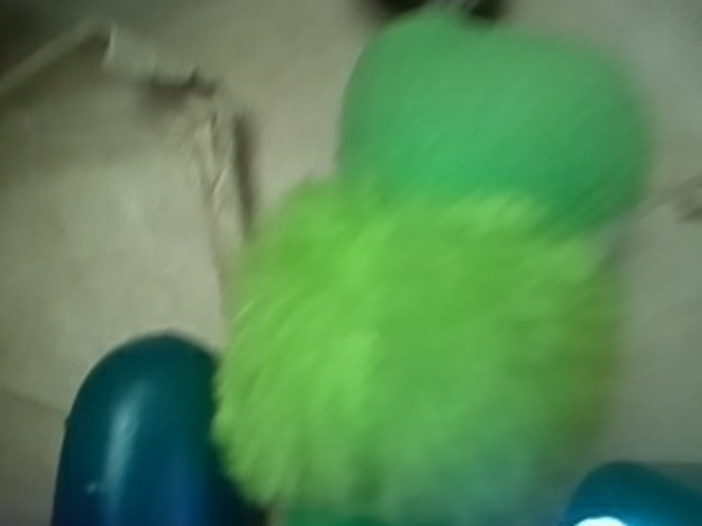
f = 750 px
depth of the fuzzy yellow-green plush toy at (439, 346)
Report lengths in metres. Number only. 0.074
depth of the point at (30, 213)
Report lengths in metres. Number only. 0.114
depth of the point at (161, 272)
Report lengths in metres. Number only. 0.112
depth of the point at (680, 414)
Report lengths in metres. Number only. 0.107
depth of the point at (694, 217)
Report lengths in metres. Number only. 0.112
